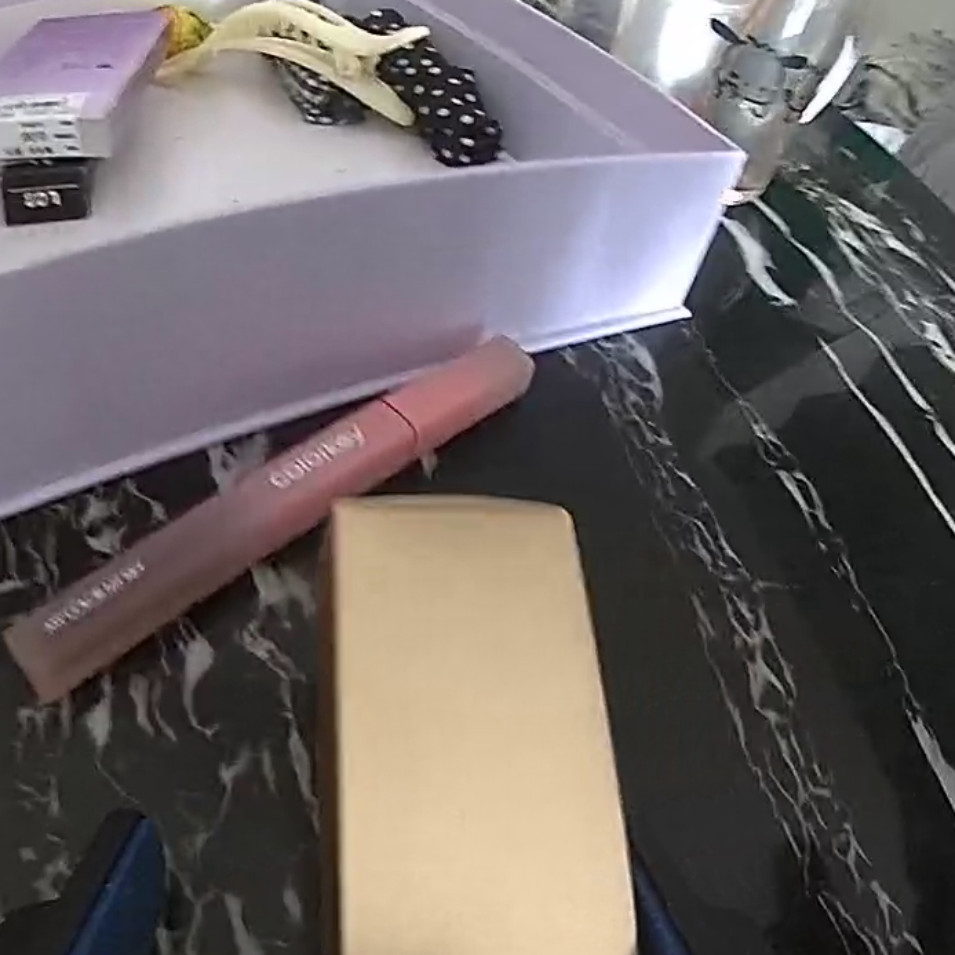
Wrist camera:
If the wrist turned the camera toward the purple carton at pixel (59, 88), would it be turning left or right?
left
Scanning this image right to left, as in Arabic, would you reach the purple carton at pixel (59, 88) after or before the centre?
after
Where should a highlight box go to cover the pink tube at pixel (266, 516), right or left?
left
